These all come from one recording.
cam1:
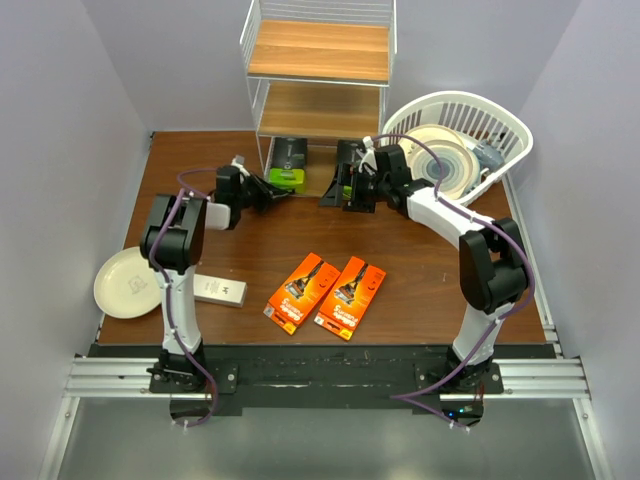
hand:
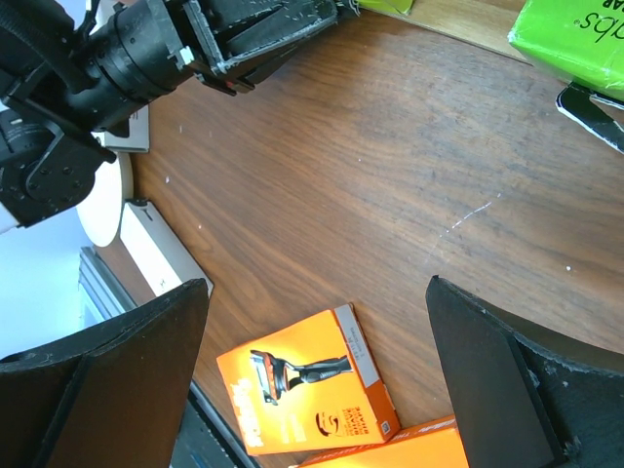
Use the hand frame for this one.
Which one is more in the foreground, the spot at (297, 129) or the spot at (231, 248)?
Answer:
The spot at (297, 129)
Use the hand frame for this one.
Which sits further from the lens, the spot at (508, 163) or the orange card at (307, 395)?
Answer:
The orange card at (307, 395)
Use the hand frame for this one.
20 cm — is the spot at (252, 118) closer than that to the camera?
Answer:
No
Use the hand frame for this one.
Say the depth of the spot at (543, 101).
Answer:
20 cm
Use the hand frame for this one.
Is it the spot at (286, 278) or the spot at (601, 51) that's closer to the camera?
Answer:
The spot at (601, 51)
